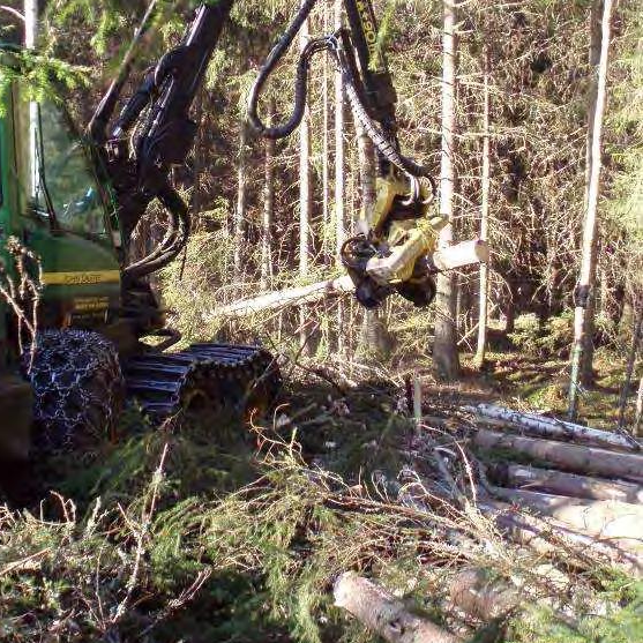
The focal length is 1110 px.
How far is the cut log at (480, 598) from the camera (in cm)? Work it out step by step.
Edges: (451, 578), (516, 608)
Physical size: about 32.9 cm
Size in pixels = sqrt((516 - 451)^2 + (608 - 578)^2) = 72 px
Depth = focal length * physical size / size in pixels = 1110 * 32.9 / 72 = 507.2 cm
